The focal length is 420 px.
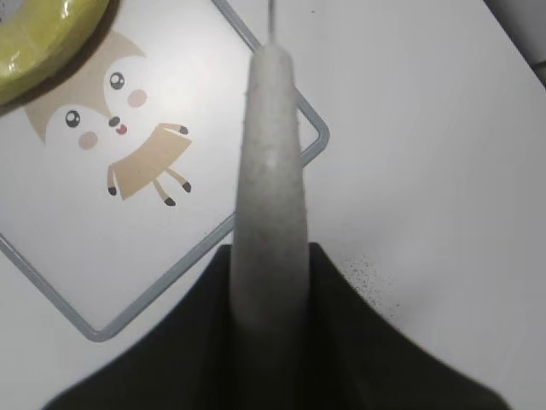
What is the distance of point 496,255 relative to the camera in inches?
12.28

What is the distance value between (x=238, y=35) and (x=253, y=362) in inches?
9.61

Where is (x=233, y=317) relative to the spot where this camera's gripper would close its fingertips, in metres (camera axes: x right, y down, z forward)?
(-0.008, 0.002, -0.030)

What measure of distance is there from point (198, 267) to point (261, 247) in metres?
0.225

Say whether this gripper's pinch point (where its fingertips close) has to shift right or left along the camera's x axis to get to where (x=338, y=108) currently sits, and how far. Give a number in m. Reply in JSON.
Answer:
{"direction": "right", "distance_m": 0.046}

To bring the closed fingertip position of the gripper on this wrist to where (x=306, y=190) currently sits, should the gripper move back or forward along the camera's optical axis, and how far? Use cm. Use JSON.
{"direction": "forward", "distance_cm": 18.0}

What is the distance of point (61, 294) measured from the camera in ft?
0.961

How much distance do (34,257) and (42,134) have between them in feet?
0.277

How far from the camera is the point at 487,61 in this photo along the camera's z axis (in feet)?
0.988

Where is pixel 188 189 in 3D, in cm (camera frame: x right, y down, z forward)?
(-6.0, 0.0, 29.2)

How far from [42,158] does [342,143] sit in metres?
0.206

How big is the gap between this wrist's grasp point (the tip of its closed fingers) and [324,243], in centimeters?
18.8

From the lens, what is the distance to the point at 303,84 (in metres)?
0.295

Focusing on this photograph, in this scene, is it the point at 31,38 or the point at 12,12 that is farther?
the point at 12,12

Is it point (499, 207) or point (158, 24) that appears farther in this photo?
point (499, 207)

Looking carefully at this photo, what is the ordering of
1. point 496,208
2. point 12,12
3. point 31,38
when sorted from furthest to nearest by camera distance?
1. point 496,208
2. point 12,12
3. point 31,38

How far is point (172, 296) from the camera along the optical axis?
30.3cm

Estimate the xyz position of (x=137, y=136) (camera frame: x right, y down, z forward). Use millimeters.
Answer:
(-94, -36, 287)

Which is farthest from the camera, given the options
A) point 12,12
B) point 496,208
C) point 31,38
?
point 496,208

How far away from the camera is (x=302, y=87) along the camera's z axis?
0.295 metres

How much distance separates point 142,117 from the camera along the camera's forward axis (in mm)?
286

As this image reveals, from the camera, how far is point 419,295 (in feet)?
1.020

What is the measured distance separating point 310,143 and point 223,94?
69 millimetres

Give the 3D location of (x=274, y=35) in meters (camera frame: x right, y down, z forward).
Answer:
(0.000, -0.106, 0.289)

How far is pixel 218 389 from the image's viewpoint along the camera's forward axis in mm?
72

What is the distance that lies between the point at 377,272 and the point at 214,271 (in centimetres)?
23.2

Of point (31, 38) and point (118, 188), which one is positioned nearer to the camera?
point (31, 38)
